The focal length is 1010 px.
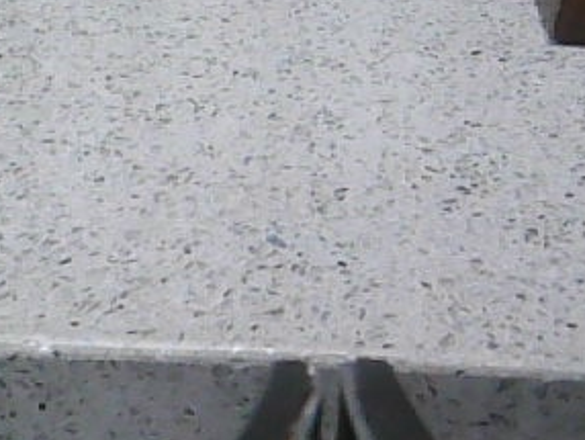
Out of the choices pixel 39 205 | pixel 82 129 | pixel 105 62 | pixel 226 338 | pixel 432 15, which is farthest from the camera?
pixel 432 15

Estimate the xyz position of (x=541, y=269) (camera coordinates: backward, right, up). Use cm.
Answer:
(-20.8, 5.1, -1.0)

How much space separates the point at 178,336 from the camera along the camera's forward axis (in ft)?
0.638

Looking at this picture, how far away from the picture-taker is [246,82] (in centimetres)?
26.3

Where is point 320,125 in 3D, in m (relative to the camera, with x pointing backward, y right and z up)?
(-0.248, 0.007, 0.023)

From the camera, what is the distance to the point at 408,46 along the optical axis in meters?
0.277

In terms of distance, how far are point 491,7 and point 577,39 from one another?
31 mm

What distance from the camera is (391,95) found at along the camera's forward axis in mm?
258

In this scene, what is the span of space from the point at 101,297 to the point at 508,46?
13.8 cm

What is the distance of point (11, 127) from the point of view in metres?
0.247

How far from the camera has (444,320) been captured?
7.76 inches

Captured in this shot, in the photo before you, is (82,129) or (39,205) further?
(82,129)

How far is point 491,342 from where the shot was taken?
19.2 cm

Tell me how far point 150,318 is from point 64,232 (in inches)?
1.30

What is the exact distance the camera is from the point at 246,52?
0.903 feet

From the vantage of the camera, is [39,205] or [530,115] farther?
[530,115]

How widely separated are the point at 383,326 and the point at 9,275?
0.250 feet

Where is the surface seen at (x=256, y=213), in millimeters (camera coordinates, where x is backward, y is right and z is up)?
(-222, -8, 1)

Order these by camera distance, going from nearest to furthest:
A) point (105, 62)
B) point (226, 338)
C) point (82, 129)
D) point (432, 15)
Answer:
point (226, 338) → point (82, 129) → point (105, 62) → point (432, 15)

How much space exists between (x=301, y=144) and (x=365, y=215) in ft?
0.099

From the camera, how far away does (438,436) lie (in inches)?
7.81

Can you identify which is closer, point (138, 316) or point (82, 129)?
point (138, 316)

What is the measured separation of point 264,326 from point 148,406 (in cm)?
2.8
